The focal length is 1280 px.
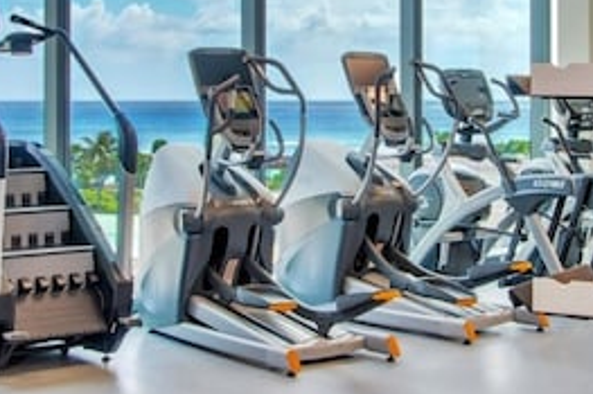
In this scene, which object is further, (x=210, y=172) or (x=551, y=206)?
(x=551, y=206)

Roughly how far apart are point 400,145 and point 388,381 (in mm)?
1998

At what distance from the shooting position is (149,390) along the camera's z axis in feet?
20.8

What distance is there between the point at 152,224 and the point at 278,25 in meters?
3.03

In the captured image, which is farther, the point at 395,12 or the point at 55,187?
the point at 395,12

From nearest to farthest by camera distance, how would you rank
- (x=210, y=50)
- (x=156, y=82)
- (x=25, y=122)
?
1. (x=210, y=50)
2. (x=25, y=122)
3. (x=156, y=82)

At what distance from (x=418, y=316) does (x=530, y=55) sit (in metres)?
5.34

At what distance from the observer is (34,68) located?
868 cm

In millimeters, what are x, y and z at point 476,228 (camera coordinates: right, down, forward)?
(1283, 225, 9096)

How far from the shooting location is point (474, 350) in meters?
7.19

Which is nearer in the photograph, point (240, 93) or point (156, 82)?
point (240, 93)

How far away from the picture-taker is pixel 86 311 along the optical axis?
273 inches

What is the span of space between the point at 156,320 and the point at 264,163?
1.16 metres

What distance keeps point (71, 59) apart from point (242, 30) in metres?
1.54

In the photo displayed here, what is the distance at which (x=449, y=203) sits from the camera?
8877 mm

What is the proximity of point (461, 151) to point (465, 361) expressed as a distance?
1926 millimetres

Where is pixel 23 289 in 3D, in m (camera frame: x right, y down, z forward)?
(-1.41, 0.47, 6.82)

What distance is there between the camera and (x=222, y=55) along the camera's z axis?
7079 mm

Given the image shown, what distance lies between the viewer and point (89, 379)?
657 centimetres

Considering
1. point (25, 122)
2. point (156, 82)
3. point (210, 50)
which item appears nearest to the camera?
point (210, 50)

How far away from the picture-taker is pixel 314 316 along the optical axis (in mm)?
7059

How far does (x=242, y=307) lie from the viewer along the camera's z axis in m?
7.26

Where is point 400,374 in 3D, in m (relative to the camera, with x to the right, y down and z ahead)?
(0.53, 0.90, 6.60)
